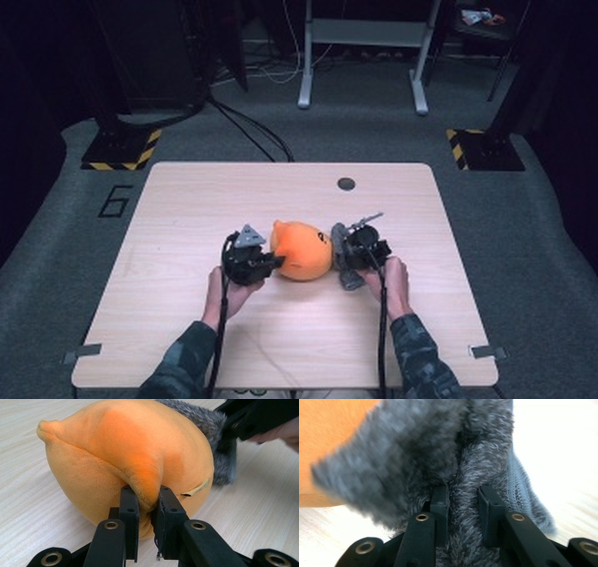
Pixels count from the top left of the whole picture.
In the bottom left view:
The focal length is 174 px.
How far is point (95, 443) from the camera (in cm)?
9.9
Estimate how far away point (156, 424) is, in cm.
9.9
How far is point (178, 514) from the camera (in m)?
0.076
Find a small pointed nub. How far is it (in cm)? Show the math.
Location: (45, 428)
Edges: (48, 421), (48, 441)
Size in pixels = 441 - 421 = 20 px
Physical size ≈ 1.4 cm
Distance from the camera = focal length * physical size / size in pixels = 174 * 1.4 / 20 = 12.2 cm
